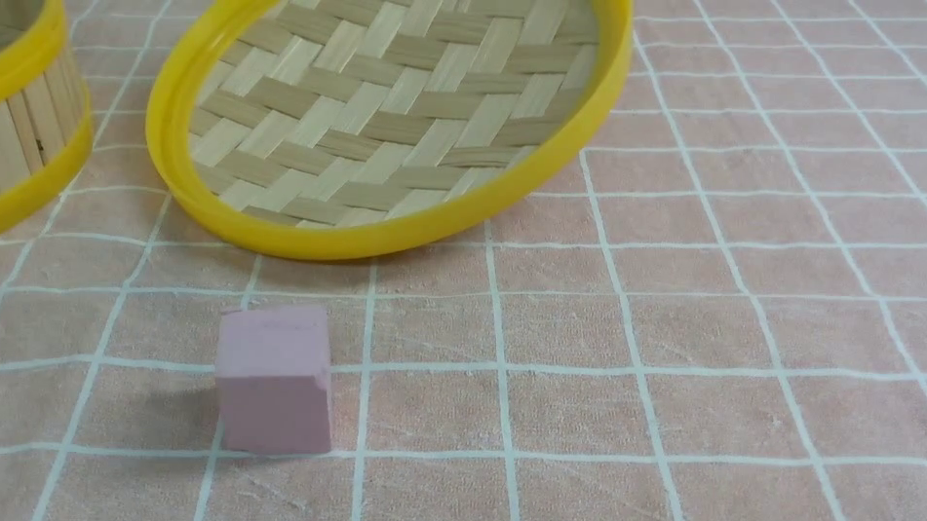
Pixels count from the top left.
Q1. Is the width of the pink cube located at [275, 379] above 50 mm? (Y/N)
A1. N.

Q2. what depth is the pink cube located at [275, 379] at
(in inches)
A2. 10.7 in, roughly.

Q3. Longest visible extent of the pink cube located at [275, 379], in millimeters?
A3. It's about 49 mm long.

